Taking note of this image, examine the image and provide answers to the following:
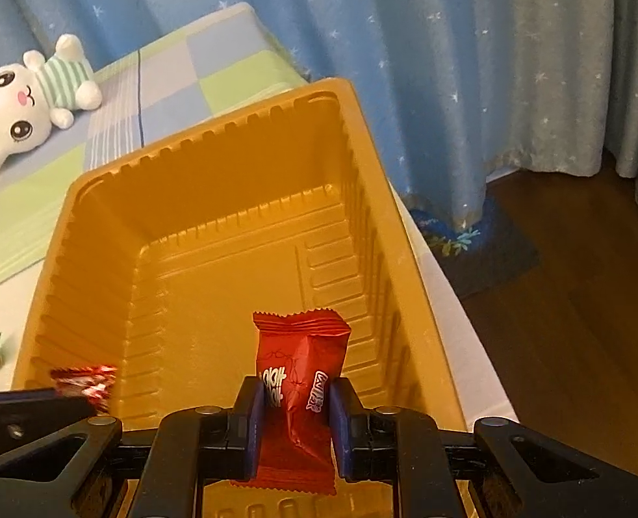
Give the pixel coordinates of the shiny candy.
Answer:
(86, 381)

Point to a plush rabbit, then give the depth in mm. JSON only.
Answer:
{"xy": [25, 119], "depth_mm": 515}

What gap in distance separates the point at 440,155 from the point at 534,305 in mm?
402

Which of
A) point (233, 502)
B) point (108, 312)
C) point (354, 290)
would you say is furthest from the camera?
point (108, 312)

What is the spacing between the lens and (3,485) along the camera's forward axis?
0.186 ft

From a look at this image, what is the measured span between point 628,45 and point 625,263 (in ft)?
1.736

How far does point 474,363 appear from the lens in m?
0.225

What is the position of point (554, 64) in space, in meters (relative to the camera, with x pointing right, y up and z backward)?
(0.569, 0.467, -1.009)

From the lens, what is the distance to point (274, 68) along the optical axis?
472 millimetres

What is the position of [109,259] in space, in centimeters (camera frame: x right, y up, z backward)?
(-14.7, 0.1, -32.1)

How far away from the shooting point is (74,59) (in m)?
0.542

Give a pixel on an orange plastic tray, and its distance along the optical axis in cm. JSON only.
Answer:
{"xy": [366, 188], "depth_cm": 22.9}

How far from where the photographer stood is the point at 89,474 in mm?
67

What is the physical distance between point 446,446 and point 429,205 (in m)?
1.155

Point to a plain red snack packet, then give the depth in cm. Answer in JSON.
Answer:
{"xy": [301, 370], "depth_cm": 13.8}

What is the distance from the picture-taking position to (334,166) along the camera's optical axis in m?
0.324

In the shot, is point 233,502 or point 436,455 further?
point 233,502

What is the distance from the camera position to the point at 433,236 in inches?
48.21

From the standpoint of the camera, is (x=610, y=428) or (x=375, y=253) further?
(x=610, y=428)

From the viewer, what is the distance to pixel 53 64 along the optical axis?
0.529 m

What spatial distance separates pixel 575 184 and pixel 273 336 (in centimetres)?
131.6
